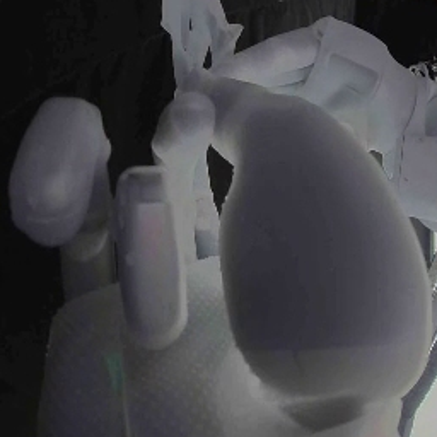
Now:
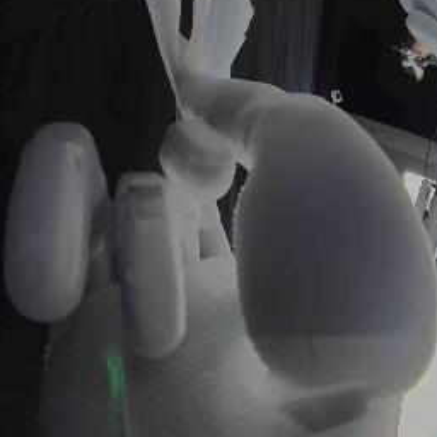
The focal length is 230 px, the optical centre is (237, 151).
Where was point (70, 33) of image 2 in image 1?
[104, 81]
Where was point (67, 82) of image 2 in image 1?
[103, 128]
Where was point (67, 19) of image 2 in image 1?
[101, 68]
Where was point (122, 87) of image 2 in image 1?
[155, 127]
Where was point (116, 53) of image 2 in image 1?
[150, 96]
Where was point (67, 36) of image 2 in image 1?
[101, 85]
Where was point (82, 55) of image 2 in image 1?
[117, 101]
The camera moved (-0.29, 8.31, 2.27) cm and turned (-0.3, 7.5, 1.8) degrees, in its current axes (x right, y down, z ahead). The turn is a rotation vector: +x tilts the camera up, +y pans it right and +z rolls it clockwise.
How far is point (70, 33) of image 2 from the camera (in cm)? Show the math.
Match in image 1: (104, 81)
Lens distortion: too large to triangulate
Depth by eye ≈ 38.3 cm
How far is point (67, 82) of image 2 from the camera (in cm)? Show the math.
Match in image 1: (103, 128)
Lens distortion: too large to triangulate
Depth by eye ≈ 40.1 cm
